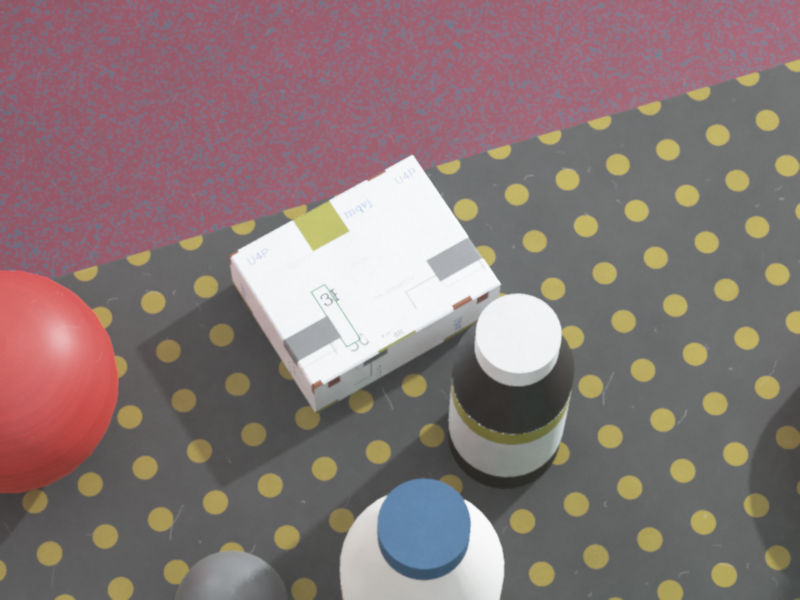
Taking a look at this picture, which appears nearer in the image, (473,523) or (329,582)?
(473,523)

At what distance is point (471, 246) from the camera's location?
0.909 meters

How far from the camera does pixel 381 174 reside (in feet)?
3.021

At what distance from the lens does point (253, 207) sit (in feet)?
5.616

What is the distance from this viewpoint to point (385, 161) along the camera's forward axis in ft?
5.667

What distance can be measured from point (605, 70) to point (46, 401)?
986 millimetres

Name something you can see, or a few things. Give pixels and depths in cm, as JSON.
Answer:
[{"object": "box", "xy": [364, 283], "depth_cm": 90.2}]

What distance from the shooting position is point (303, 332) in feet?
2.933

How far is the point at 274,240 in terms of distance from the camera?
90.9cm

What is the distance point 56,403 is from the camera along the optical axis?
0.841 m

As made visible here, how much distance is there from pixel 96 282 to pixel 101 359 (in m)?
0.080

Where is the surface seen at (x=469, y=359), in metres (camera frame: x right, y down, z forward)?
(0.025, 0.021, 0.828)

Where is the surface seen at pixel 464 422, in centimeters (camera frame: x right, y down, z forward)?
(2.4, 4.6, 85.5)

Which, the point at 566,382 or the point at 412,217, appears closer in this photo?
the point at 566,382

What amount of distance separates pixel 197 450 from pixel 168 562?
4.7 centimetres

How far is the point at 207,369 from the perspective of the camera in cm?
91.9

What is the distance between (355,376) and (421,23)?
0.908 meters
